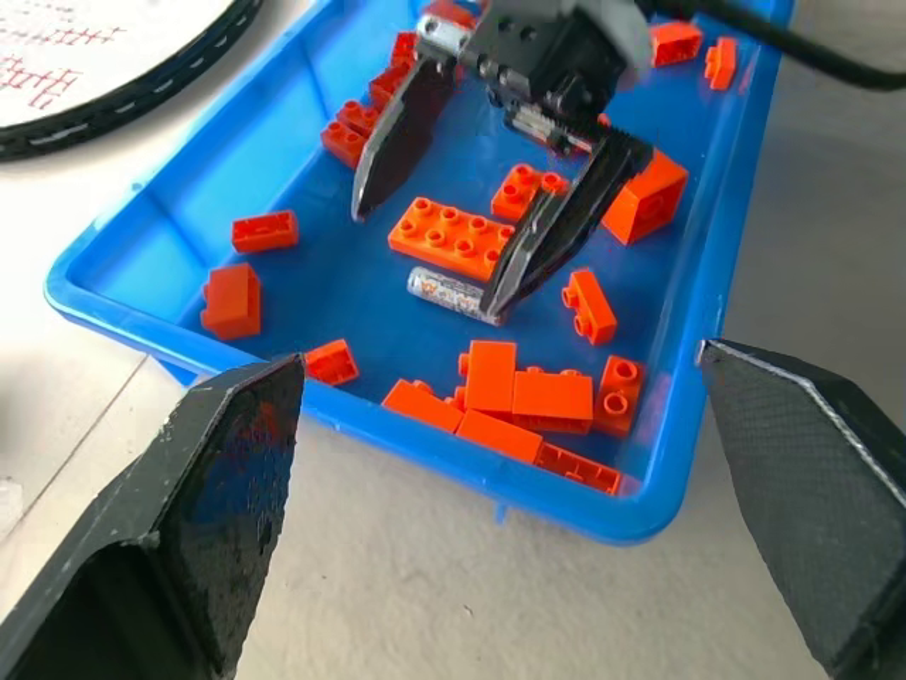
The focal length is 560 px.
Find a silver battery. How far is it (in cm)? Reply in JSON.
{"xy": [426, 284], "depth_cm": 23.9}
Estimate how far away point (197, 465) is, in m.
0.062
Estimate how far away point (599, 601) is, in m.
0.185
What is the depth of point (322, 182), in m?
0.291
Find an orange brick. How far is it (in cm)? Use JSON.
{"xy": [439, 234], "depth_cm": 25.3}
